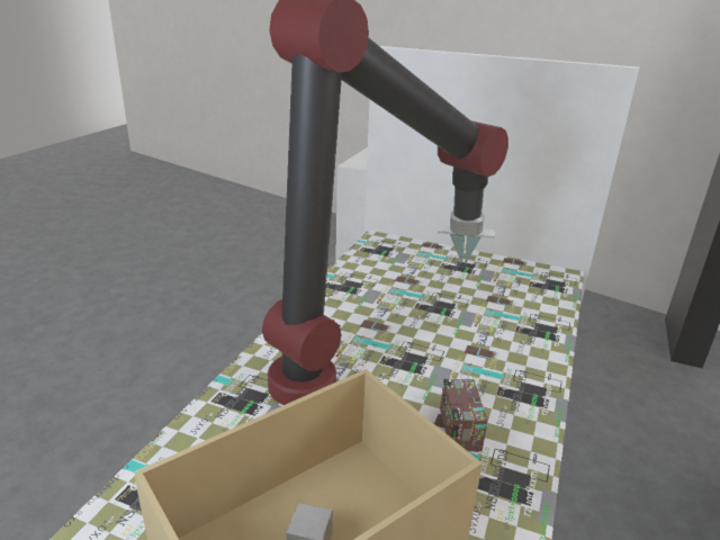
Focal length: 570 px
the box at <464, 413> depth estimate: 30.3 in.
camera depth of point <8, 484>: 73.3 in.
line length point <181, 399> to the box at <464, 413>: 68.5 in.
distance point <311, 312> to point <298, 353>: 2.4 in.
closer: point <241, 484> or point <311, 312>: Point <241, 484>.
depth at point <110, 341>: 102.1 in.
